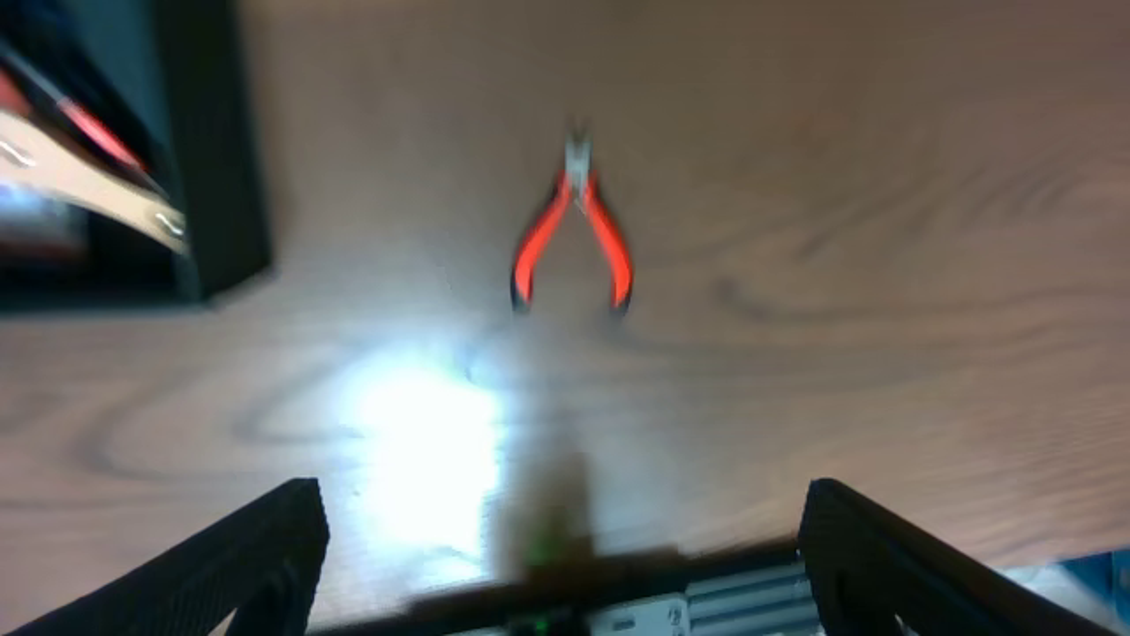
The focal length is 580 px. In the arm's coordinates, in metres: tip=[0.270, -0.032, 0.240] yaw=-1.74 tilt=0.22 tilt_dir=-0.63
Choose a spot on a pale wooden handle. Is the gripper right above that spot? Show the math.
Pale wooden handle: at (41, 166)
Going straight down, the gripper lands at: (520, 279)
Error right in the picture ≈ -0.228 m
Error up in the picture ≈ 0.063 m
Picture right, in the arm's axes = (cos(yaw), sin(yaw)) = (cos(-1.74), sin(-1.74)) = (-0.168, -0.986)
Picture up, in the arm's axes = (-sin(yaw), cos(yaw)) = (0.986, -0.168)
Move = error right × picture right + error up × picture up = -0.228 × (-0.168, -0.986) + 0.063 × (0.986, -0.168) = (0.100, 0.214) m
New position = tip + move = (0.270, -0.032) + (0.100, 0.214) = (0.370, 0.182) m
Length of the move = √(0.100² + 0.214²) = 0.236 m
Lined up (within 0.02 m)? 0.236 ≥ 0.02, so no
